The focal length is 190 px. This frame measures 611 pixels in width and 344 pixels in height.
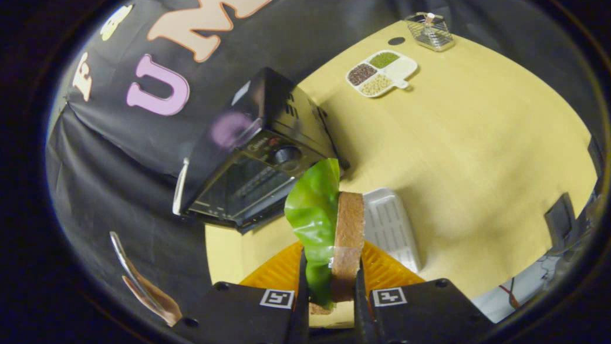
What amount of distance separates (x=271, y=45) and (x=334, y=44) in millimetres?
215

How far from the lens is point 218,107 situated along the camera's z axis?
688 mm

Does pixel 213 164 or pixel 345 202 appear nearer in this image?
pixel 345 202

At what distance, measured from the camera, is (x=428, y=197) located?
237mm

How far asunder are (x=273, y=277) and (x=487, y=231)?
26.7cm

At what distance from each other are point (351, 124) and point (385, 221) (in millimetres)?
240

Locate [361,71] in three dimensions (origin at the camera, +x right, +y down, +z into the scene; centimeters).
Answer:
(13.6, -29.7, 41.6)

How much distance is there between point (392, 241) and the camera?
0.242 metres

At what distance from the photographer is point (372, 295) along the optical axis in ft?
0.204

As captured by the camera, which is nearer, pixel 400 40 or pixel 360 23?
pixel 400 40

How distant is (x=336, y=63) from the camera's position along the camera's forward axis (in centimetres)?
53.9

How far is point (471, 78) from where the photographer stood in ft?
0.756

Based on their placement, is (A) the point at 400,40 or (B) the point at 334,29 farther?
(B) the point at 334,29

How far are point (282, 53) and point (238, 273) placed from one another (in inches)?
30.97

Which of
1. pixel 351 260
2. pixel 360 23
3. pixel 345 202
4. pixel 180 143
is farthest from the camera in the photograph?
pixel 180 143

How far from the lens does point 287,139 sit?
0.766 feet

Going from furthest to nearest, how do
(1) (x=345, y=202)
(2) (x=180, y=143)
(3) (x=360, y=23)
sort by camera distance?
(2) (x=180, y=143) → (3) (x=360, y=23) → (1) (x=345, y=202)

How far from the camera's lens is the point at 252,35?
0.449m

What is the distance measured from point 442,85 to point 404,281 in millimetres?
398

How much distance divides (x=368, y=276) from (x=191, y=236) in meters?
1.051

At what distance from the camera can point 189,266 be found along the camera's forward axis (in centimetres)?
74.4

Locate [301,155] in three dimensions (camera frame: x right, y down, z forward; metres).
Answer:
(-0.006, -0.025, 0.255)

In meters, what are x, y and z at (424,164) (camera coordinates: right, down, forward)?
(0.184, -0.013, 0.260)
